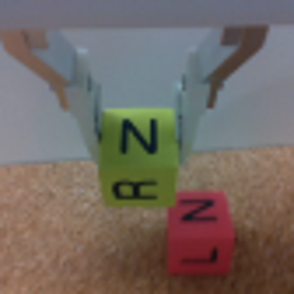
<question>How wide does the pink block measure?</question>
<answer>3.1 centimetres.</answer>
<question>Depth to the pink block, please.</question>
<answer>18.6 centimetres.</answer>
